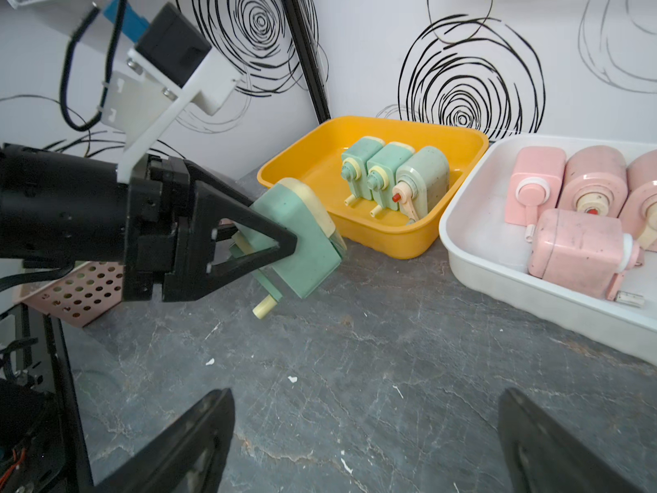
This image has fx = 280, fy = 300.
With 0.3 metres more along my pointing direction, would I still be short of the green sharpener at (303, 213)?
Nope.

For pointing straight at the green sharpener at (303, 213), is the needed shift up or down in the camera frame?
up

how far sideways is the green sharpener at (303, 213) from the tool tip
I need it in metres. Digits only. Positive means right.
-0.051

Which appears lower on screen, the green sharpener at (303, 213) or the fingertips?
The fingertips.

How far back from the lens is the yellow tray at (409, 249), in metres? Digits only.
0.354

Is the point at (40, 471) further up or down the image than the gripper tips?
Down.

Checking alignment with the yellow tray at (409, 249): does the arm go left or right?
right

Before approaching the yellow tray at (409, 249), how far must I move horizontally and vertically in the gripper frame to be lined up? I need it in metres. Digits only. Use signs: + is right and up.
(0.055, -0.074)

